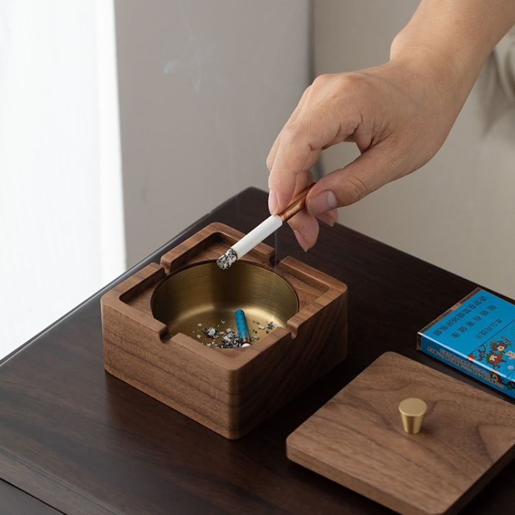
Where along the depth axis is the walnut ashtray at 204,310, counting from the camera (inches)? Answer in JSON.
Answer: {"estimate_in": 30.8}
is the gold metal bowl further away than 50 in from cam
Answer in JSON.
Answer: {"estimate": false}
Estimate the distance from the camera to the lit cigarette at 262,231. In inches, please. Answer in JSON.
Answer: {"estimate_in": 29.2}
Estimate how far from the lens the blue cigarette butt is. In inches, please. Answer in JSON.
Answer: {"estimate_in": 30.0}
Depth of the point at 76,437 from the viewer (inches)? Answer in JSON.
Answer: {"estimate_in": 28.2}
